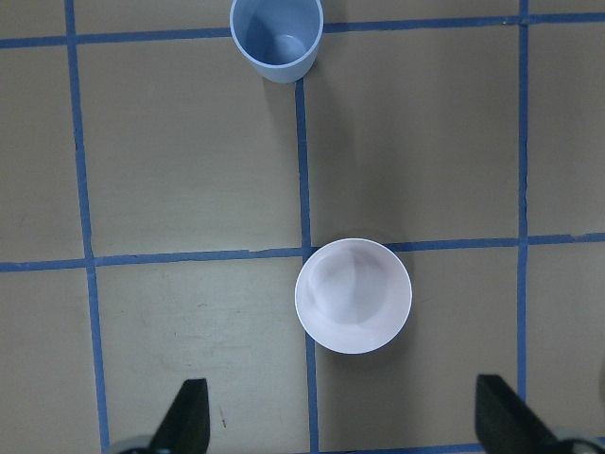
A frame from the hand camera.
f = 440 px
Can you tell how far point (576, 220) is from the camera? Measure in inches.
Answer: 19.0 in
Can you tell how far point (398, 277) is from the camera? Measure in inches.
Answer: 18.2 in
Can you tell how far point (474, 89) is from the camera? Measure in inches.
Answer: 18.5 in
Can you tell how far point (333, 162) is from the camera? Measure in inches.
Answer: 18.7 in
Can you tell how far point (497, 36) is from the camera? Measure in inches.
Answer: 18.3 in
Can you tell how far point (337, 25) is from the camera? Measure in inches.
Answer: 18.3 in
